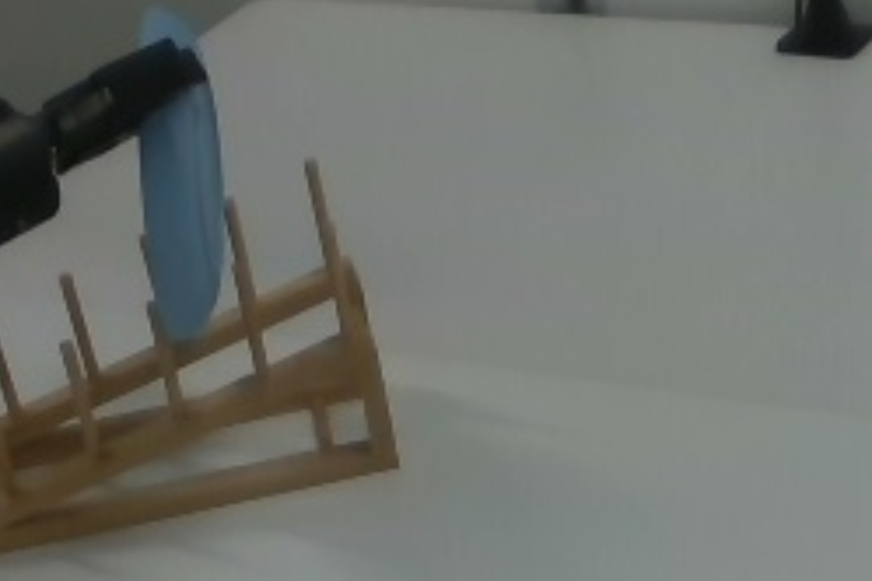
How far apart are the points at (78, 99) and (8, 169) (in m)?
0.056
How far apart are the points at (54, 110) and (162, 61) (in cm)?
9.2
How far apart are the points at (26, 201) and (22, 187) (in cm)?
0.9
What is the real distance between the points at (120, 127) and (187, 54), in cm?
6.3
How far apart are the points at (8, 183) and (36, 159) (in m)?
0.020
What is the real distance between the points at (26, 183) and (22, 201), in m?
0.010
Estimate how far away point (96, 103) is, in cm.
113.0
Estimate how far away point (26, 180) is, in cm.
112.5
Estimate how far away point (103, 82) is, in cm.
112.4
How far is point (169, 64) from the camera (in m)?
1.194
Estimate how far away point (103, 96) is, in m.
1.127
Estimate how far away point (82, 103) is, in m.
1.132
